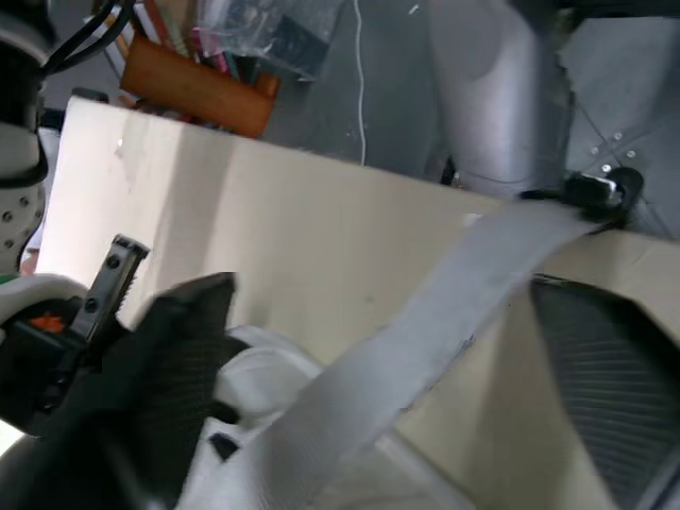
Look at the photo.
excess range of the spot at pixel (477, 495) relative to the spot at pixel (643, 351): 45 mm
Euclidean distance the spot at pixel (186, 471) to the spot at pixel (156, 268): 223 mm
3D distance between the spot at pixel (565, 389) and the spot at pixel (44, 293): 196 mm
the spot at pixel (96, 333) or the spot at pixel (156, 268) in front: the spot at pixel (96, 333)
the spot at pixel (186, 471) depth estimate: 73 mm
shallower of the spot at pixel (565, 389) and the spot at pixel (44, 293): the spot at pixel (565, 389)
the spot at pixel (643, 351) distance from the spot at pixel (96, 333): 160 mm
